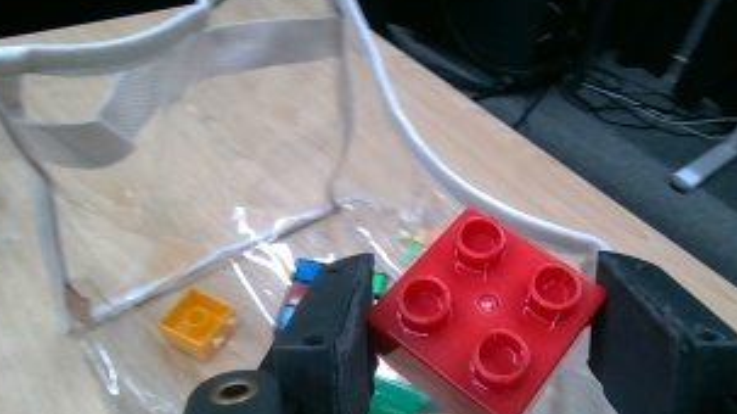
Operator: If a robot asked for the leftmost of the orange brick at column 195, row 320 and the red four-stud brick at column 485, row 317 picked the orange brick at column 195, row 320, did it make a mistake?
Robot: No
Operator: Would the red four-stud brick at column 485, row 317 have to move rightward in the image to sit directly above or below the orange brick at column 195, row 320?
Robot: No
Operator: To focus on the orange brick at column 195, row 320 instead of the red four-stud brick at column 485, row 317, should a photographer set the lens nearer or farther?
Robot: Farther
